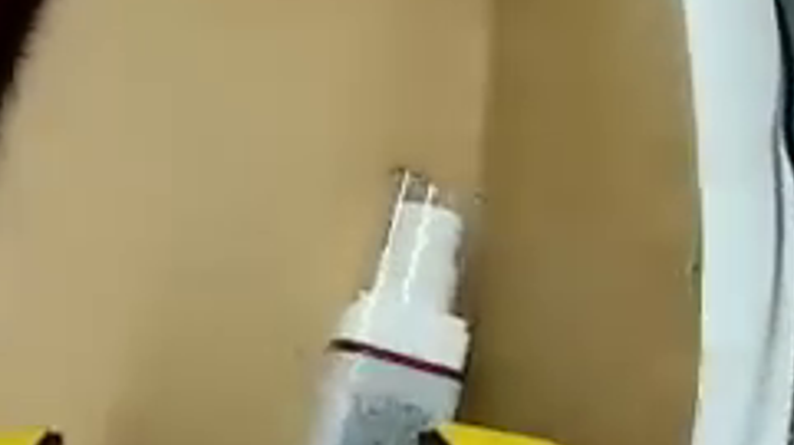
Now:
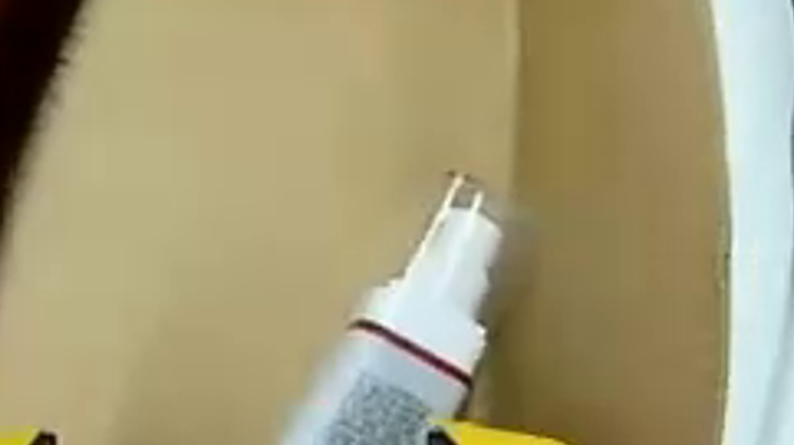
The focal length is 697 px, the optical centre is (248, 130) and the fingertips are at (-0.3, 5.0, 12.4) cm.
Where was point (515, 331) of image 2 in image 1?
[486, 333]
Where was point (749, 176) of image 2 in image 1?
[724, 176]
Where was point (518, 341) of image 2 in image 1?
[489, 343]
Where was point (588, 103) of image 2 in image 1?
[555, 103]
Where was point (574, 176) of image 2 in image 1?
[542, 177]
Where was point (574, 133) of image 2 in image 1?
[542, 133]
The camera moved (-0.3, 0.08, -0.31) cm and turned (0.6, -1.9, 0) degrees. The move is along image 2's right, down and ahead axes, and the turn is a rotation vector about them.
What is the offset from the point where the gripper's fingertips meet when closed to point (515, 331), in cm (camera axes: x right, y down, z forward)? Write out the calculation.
In image 1: (486, 333)
Lens distortion: too large to triangulate
Estimated depth ~ 15.1 cm
Right of the camera ~ 6.3 cm
Down from the camera ~ 4.7 cm
Offset = (right, down, depth) - fingertips = (6.3, 4.7, 15.1) - (-0.3, 5.0, 12.4) = (6.6, -0.3, 2.7) cm
Would closing now pinch that exact spot? no
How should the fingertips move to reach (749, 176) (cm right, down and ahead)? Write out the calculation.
In image 1: (724, 176)
Lens distortion: too large to triangulate
Estimated depth ~ 18.3 cm
Right of the camera ~ 16.3 cm
Down from the camera ~ 1.5 cm
Offset = (right, down, depth) - fingertips = (16.3, 1.5, 18.3) - (-0.3, 5.0, 12.4) = (16.6, -3.5, 5.9) cm
Would closing now pinch that exact spot? no
